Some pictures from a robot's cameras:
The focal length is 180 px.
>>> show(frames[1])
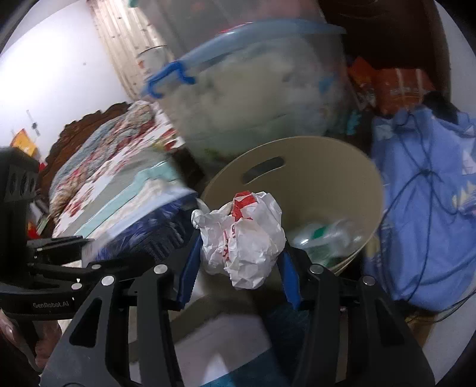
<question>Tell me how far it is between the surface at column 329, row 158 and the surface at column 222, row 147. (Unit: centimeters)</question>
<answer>24.8</answer>
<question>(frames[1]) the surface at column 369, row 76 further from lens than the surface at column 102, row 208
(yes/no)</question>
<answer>yes</answer>
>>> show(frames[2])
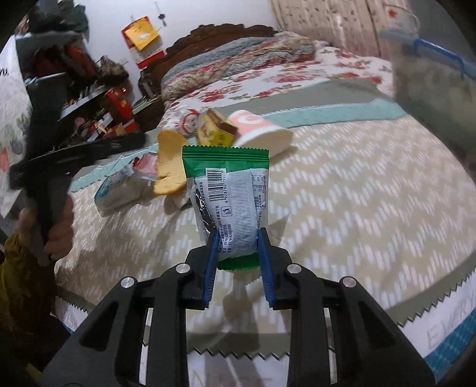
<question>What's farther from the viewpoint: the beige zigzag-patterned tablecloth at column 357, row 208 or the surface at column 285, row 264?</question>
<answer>beige zigzag-patterned tablecloth at column 357, row 208</answer>
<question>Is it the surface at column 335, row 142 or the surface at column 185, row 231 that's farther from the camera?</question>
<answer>surface at column 335, row 142</answer>
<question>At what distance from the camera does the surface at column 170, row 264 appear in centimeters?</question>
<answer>16.5</answer>
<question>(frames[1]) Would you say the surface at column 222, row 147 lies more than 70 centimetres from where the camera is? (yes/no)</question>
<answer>no</answer>
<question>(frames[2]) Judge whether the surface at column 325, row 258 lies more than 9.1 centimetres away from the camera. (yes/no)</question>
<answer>yes</answer>
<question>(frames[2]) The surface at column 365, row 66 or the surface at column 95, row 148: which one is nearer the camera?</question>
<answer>surface at column 95, row 148</answer>
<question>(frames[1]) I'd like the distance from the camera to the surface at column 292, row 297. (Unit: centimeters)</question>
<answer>7.0</answer>
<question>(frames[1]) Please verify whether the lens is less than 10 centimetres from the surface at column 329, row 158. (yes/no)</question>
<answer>no</answer>
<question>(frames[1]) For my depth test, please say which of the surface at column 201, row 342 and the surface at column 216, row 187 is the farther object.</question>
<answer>surface at column 216, row 187</answer>
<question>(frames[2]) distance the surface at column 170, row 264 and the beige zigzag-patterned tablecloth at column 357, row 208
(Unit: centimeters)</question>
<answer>19.1</answer>
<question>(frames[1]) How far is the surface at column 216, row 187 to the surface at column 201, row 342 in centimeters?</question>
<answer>19.8</answer>
